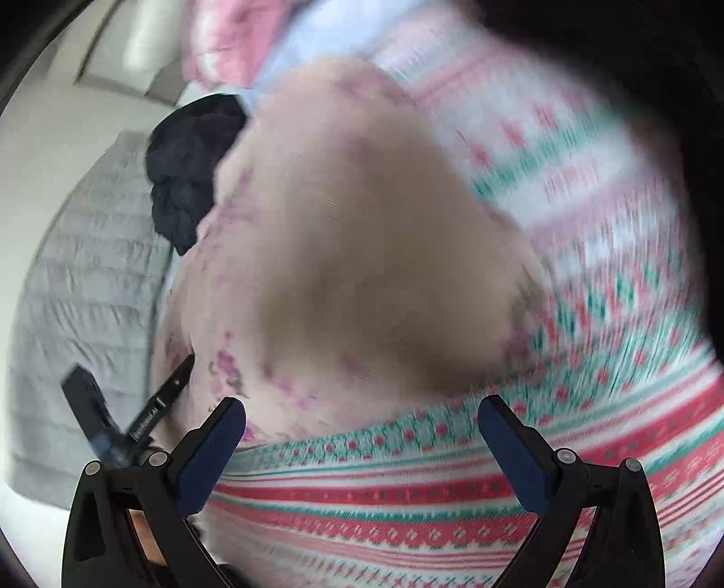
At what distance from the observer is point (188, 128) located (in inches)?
18.04

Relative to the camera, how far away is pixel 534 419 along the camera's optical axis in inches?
4.36

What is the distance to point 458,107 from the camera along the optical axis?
13.1 centimetres

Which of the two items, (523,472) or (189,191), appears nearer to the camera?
(523,472)

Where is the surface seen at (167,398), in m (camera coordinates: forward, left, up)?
(0.201, 0.181, -0.076)

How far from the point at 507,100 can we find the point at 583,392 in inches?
6.32

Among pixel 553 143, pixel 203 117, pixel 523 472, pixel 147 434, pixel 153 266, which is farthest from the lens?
pixel 153 266

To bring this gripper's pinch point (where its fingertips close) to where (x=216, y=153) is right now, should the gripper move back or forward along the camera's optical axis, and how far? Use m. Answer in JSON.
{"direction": "forward", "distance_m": 0.358}

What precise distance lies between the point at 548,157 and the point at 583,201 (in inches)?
1.06

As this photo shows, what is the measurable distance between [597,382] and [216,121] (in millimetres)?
795

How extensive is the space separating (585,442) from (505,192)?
125 mm

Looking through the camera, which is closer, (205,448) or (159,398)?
(205,448)

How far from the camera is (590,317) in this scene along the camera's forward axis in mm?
99

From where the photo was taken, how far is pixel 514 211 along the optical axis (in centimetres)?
11.0

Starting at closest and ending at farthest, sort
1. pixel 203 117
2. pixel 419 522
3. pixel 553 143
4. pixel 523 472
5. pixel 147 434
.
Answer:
1. pixel 523 472
2. pixel 553 143
3. pixel 419 522
4. pixel 147 434
5. pixel 203 117

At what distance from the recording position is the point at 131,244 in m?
0.745

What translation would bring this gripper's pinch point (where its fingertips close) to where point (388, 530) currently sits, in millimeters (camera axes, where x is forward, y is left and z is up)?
(7, -14, -98)

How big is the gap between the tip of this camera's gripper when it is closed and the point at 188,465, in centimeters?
8.7

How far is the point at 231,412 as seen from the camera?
3.62 inches

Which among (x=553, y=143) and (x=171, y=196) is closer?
(x=553, y=143)

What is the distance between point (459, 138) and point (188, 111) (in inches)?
31.03

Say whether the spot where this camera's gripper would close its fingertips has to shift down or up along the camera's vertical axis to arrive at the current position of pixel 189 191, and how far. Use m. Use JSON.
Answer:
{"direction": "up", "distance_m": 0.338}

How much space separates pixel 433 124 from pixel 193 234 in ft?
2.086

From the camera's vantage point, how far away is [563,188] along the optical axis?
3.49 inches

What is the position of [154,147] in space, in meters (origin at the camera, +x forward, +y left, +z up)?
(0.450, 0.525, 0.422)

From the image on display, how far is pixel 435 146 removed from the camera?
0.137m

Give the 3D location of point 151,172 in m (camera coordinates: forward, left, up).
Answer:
(0.475, 0.533, 0.361)
